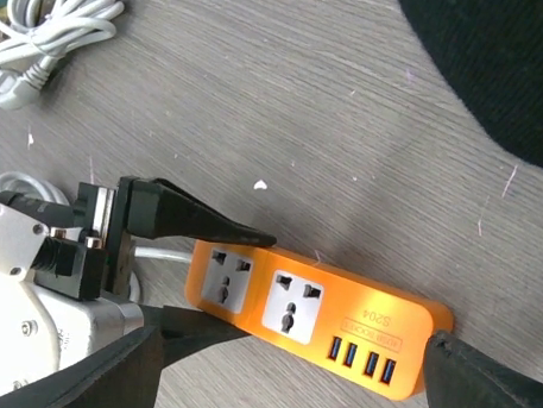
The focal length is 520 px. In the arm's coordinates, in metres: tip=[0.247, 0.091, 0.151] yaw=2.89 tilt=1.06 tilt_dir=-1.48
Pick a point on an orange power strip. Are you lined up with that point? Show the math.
Orange power strip: at (341, 319)
Where the gripper would land if lowered straight down: (413, 333)
Offset right in the image ~ -0.038 m
Offset up in the image ~ 0.007 m
Image right, in the arm's axes = (cos(yaw), sin(yaw)) = (cos(2.89), sin(2.89)) = (-0.969, 0.249)
Image up, in the arm's axes = (-sin(yaw), cos(yaw)) = (-0.249, -0.969)
Move = offset right * image right + offset up * image up = -0.038 * (-0.969, 0.249) + 0.007 * (-0.249, -0.969) = (0.035, -0.016) m
Target = tip + move = (0.247, 0.091) + (0.035, -0.016) = (0.282, 0.075) m
Distance to move = sqrt(0.035**2 + (-0.016)**2) = 0.038 m
Lined up (within 0.02 m)? 0.038 >= 0.02, so no
